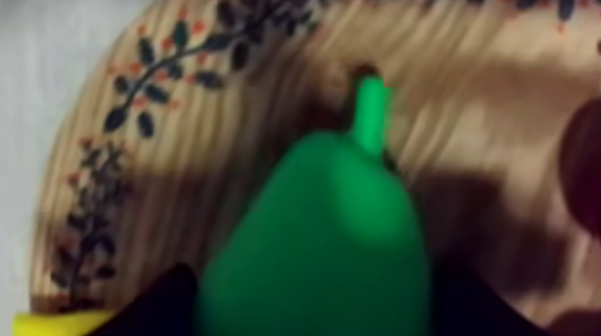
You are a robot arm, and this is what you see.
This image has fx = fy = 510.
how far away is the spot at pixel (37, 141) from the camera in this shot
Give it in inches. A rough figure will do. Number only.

6

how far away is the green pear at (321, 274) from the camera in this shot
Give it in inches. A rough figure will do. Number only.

4

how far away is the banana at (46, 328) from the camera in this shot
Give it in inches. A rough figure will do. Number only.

6

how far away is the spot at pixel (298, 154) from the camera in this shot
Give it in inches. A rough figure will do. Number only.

4

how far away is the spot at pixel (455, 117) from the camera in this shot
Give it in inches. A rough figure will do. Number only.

5

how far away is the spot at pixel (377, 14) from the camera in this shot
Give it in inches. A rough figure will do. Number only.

5

